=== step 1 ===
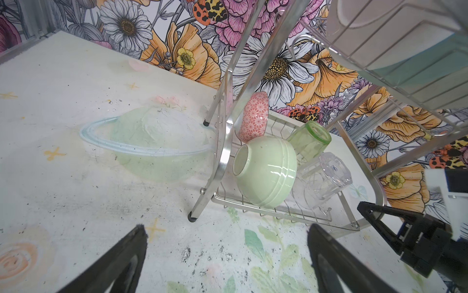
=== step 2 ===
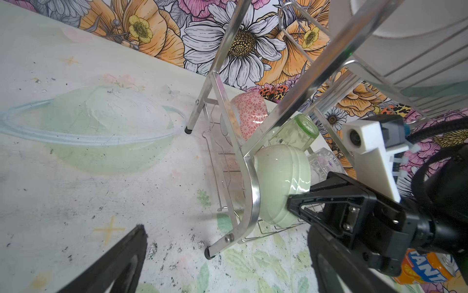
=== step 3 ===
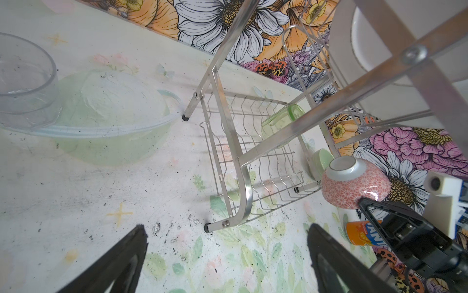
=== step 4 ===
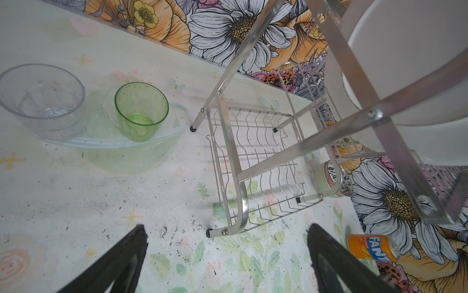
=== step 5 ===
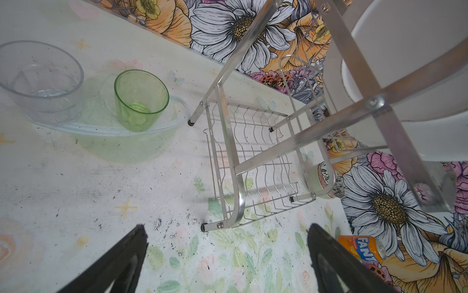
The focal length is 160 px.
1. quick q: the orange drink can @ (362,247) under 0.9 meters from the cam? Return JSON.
{"value": true}
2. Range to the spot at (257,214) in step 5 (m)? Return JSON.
{"value_m": 0.432}
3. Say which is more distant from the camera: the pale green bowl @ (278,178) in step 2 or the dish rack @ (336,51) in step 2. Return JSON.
{"value": "pale green bowl"}
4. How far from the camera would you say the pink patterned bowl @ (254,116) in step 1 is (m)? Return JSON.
{"value_m": 0.275}
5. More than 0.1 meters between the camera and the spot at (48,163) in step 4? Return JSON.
{"value": true}
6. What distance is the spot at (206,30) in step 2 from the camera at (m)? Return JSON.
{"value_m": 0.485}
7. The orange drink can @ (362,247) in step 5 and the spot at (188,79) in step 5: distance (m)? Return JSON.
{"value_m": 0.700}
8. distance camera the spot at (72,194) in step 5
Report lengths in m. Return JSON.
{"value_m": 0.249}
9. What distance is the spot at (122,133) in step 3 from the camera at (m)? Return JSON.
{"value_m": 0.300}
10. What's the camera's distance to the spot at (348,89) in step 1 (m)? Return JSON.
{"value_m": 0.649}
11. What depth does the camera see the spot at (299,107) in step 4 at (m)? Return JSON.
{"value_m": 0.758}
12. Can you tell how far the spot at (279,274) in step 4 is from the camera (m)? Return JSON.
{"value_m": 0.387}
